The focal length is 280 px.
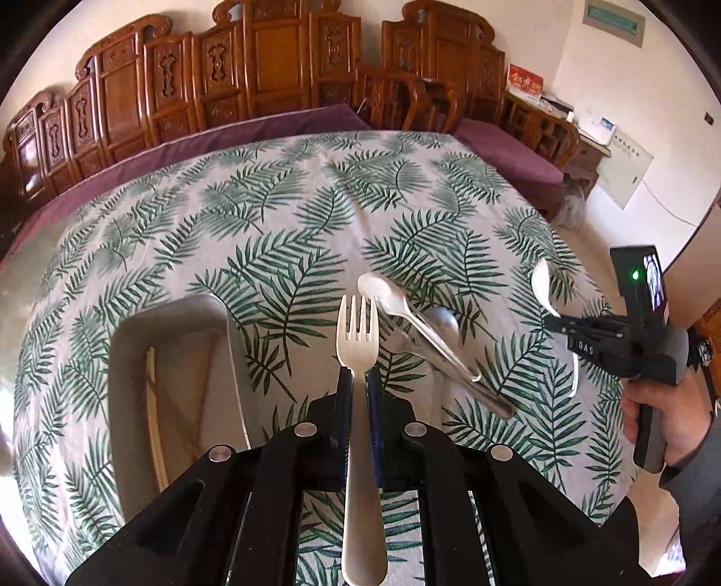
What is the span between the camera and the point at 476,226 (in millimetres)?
372

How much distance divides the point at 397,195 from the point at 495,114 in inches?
51.84

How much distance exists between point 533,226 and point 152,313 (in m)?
0.544

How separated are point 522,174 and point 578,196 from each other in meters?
0.847

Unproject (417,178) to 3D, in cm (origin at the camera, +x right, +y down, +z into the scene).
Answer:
(9.8, -22.0, 43.2)

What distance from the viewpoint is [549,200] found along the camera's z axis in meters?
0.942

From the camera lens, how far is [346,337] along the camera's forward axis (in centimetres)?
15.9

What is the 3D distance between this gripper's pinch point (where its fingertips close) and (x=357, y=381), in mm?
4

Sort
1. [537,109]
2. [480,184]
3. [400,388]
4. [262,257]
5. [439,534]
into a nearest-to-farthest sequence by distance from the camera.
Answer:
[439,534] → [400,388] → [262,257] → [480,184] → [537,109]

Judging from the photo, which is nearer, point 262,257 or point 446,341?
point 446,341

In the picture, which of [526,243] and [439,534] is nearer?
[439,534]

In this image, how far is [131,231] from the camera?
32.0 centimetres

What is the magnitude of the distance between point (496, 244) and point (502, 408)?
23.4 cm

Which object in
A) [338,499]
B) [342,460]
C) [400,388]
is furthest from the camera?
[400,388]

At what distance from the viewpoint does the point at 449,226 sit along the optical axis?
0.364 metres

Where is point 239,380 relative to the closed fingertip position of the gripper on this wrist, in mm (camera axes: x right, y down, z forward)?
(-85, 17, 49)

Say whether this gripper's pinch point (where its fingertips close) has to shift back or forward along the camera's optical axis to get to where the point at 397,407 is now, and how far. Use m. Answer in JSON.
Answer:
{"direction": "back", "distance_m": 0.034}

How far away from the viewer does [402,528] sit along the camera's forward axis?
16.3 cm

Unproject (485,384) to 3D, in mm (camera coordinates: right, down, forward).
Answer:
(119, 74, 237)

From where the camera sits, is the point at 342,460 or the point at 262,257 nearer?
the point at 342,460

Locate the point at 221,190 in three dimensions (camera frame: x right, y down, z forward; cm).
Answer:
(-22.2, -18.8, 37.9)

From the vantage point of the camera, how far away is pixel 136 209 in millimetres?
353

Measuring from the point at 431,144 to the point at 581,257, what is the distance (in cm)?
125.4

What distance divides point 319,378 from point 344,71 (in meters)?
1.226

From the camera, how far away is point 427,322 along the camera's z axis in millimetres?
253

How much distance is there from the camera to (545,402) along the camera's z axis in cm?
22.7

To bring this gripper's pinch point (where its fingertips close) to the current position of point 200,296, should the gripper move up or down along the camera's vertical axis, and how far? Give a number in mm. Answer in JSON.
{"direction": "up", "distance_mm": 43}
